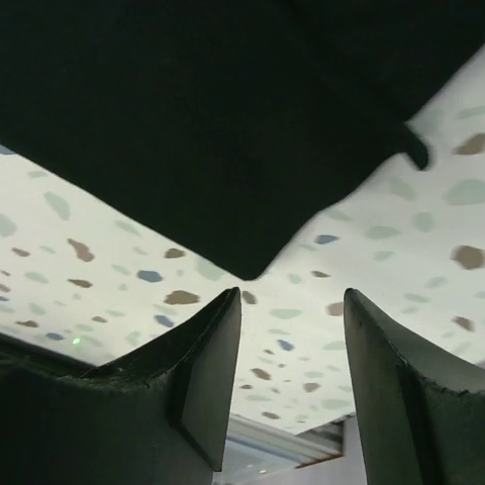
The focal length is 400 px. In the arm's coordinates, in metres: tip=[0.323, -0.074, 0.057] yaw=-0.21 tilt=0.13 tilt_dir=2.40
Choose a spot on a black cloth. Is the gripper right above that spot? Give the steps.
Black cloth: at (220, 120)
Where the gripper would land: (303, 210)
Gap right in the image ≈ -0.033 m
Gap up in the image ≈ 0.043 m
Image right, in the arm's axes = (cos(yaw), sin(yaw)) = (cos(-0.21), sin(-0.21)) = (0.978, -0.208)
Image up, in the arm's axes = (-sin(yaw), cos(yaw)) = (0.208, 0.978)
Move = gap right × image right + gap up × image up = -0.033 × (0.978, -0.208) + 0.043 × (0.208, 0.978) = (-0.023, 0.049) m
Goal = tip + move = (0.323, -0.074) + (-0.023, 0.049) = (0.300, -0.025) m
Length of the move = √((-0.023)² + 0.049²) = 0.054 m
Lined up (within 0.02 m)? 0.054 ≥ 0.02, so no
